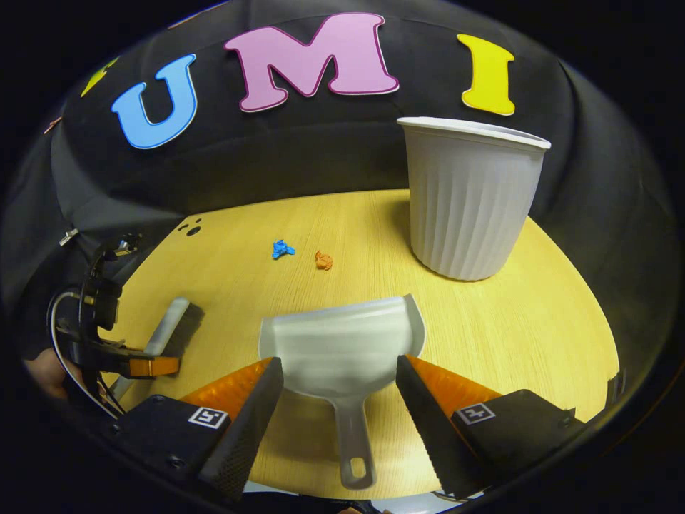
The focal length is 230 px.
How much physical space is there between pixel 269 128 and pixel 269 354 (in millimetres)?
558

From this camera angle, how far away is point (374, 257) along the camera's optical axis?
1.295 feet

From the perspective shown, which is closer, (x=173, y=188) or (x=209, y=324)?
(x=209, y=324)

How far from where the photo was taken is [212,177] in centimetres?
56.0

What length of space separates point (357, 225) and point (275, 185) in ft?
0.977

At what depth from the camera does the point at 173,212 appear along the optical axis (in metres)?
0.640

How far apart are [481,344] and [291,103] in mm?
646

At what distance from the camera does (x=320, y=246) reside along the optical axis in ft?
1.439

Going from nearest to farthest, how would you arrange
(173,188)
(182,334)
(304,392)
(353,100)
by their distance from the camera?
(304,392), (182,334), (353,100), (173,188)

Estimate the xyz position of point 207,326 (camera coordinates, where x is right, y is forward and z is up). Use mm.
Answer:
(-218, 305, -127)

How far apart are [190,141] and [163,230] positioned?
39.5cm

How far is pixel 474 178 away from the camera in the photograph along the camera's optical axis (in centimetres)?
20.4

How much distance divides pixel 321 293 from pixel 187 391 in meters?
0.274

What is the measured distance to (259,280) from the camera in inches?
14.98

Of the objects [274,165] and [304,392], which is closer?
[304,392]

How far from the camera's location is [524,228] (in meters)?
0.400

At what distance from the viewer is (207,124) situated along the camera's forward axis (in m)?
0.425

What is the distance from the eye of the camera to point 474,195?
218 mm

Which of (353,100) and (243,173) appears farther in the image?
(243,173)

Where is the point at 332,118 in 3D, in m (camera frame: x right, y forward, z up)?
(-0.022, 0.459, 0.381)

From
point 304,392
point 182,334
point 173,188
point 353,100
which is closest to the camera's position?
point 304,392

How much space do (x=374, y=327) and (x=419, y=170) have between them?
234 millimetres

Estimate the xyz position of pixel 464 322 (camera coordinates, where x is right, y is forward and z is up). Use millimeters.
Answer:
(162, 259, -96)
